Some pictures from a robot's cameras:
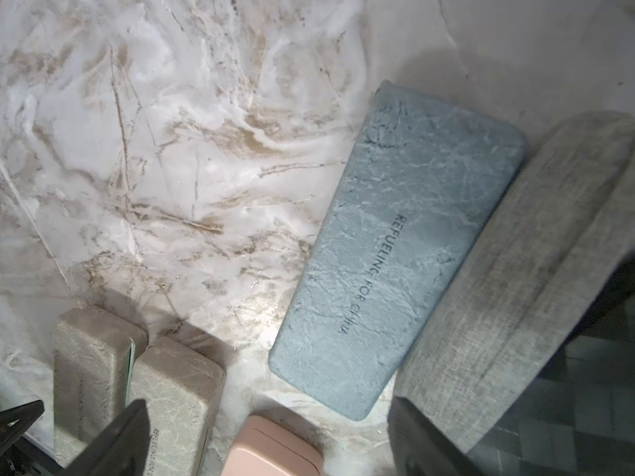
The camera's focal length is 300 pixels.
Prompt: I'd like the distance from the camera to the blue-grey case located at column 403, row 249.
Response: 14.8 centimetres

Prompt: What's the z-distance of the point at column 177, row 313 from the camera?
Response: 22.2 centimetres

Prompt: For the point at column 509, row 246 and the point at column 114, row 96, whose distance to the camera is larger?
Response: the point at column 114, row 96

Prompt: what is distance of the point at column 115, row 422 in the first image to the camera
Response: 7.2 centimetres

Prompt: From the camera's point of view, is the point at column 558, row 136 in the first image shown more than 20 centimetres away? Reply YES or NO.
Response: NO

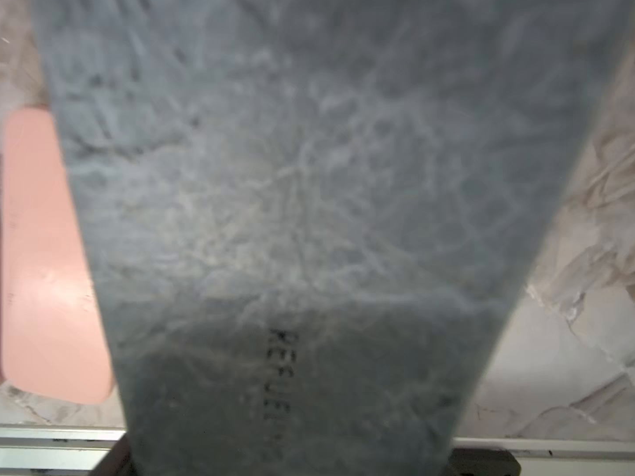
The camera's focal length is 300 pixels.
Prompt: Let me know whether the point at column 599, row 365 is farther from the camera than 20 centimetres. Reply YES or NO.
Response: YES

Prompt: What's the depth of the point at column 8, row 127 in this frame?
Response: 12.5 centimetres

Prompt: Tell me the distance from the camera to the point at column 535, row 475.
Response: 25.6 centimetres

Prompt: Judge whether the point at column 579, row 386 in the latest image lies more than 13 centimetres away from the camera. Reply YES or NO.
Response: YES

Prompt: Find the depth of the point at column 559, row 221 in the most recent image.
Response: 22.0 centimetres

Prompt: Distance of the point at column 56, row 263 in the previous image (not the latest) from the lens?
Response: 23.5 centimetres

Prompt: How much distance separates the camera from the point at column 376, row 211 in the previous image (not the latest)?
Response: 14.7 centimetres

